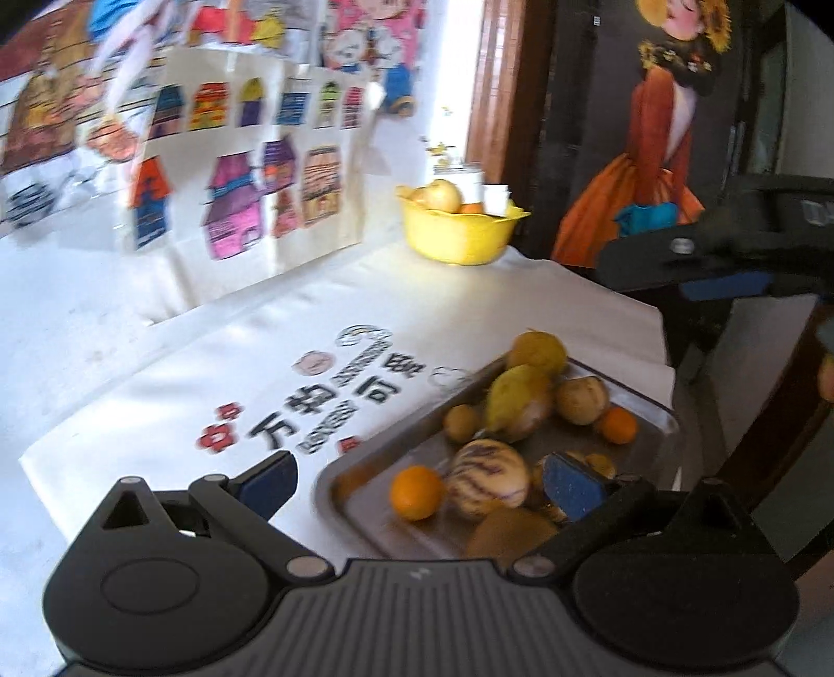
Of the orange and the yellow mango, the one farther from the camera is the yellow mango.
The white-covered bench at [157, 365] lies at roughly 0.321 m from the camera.
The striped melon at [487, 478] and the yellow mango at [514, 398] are 0.089 m apart.
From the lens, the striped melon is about 0.217 m away.
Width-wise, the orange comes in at 0.036 m.
